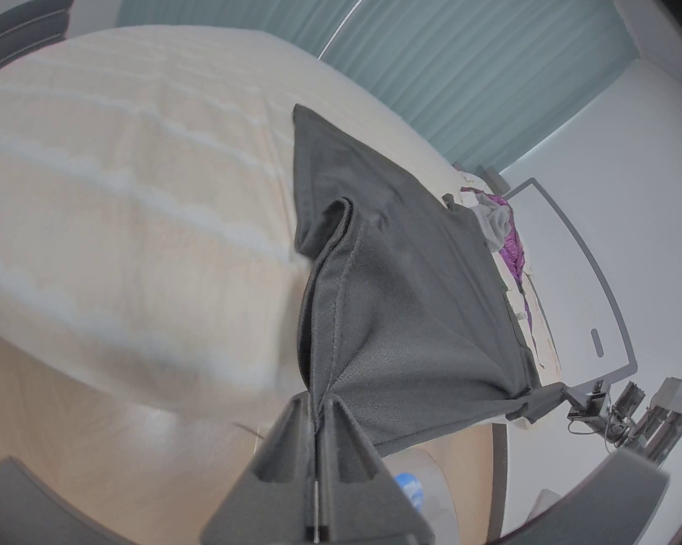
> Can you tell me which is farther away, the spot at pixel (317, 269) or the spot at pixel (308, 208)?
The spot at pixel (308, 208)
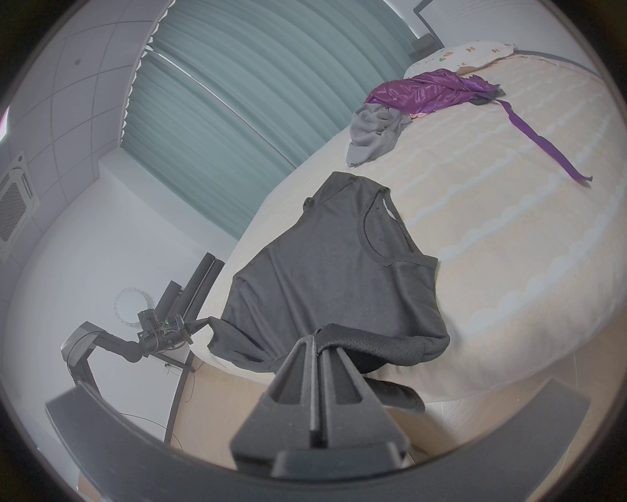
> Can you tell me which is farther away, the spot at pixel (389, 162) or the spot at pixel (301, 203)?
The spot at pixel (301, 203)
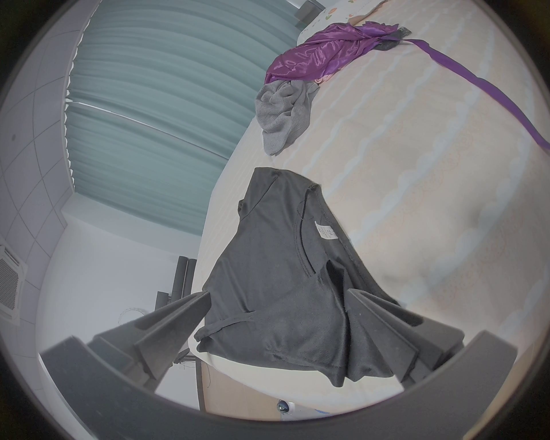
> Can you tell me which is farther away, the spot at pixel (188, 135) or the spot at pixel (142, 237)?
The spot at pixel (142, 237)
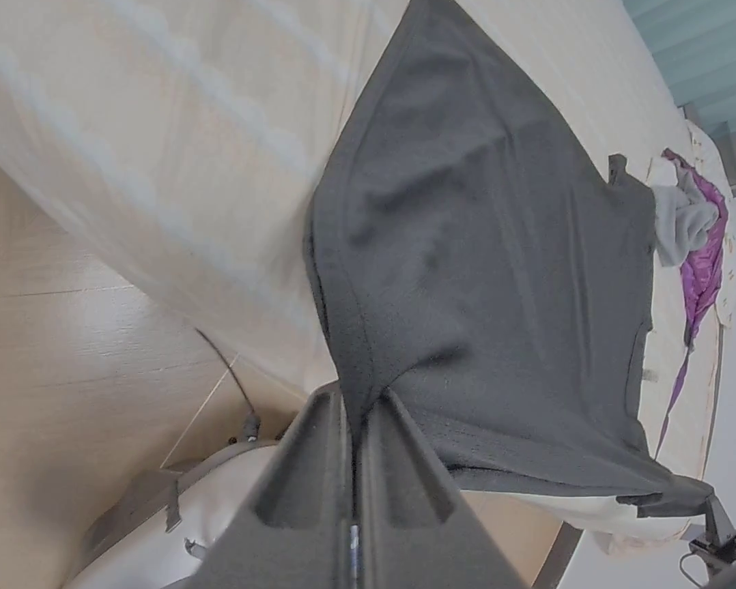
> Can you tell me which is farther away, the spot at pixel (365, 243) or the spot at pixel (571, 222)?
The spot at pixel (571, 222)
